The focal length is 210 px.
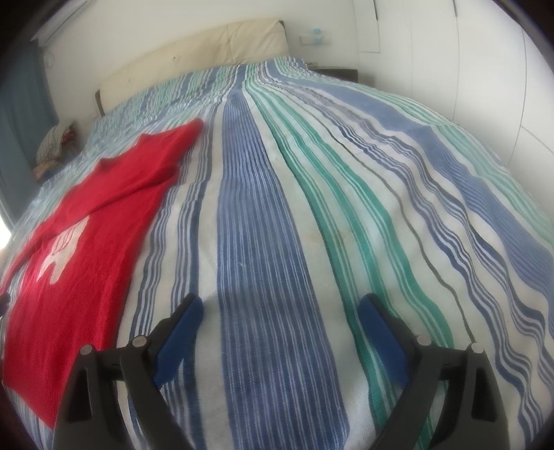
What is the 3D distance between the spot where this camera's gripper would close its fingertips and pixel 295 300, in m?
0.03

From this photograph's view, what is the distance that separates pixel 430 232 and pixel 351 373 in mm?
99

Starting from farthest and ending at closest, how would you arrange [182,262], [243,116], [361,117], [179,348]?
[243,116], [361,117], [182,262], [179,348]

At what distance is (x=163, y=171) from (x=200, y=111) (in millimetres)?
289

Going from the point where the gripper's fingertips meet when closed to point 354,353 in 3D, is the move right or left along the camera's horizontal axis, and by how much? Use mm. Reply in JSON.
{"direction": "right", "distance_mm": 32}

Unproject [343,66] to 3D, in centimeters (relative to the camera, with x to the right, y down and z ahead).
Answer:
(52.6, -141.1, 128.4)

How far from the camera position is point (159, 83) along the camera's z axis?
1054 millimetres

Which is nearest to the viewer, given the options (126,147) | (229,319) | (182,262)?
(229,319)

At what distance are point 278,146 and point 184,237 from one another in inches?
5.38

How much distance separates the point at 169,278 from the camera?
0.394 feet

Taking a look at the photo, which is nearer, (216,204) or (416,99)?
(216,204)

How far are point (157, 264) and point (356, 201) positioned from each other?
0.477 feet

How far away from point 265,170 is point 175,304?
0.434 feet

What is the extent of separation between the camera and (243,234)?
0.443ft

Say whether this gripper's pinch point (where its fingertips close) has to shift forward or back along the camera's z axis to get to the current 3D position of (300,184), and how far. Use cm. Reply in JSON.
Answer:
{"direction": "forward", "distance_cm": 3.3}

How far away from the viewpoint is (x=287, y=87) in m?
0.43

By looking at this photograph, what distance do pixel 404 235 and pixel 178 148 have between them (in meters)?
0.27

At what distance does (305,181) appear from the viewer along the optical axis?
16.4 centimetres

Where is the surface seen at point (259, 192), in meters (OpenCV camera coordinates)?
(-0.015, -0.035, 0.162)

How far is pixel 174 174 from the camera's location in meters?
0.21

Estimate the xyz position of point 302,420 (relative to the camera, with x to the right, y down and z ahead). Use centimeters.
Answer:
(0.9, 7.4, 6.3)

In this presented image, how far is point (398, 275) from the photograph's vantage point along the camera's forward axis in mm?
101

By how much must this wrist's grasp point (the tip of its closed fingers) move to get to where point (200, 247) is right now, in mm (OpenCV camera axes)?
(-53, -30, 4)

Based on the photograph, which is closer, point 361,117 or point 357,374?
point 357,374

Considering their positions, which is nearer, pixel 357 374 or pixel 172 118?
pixel 357 374

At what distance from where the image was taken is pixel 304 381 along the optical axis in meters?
0.07

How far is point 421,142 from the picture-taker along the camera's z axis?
0.18 meters
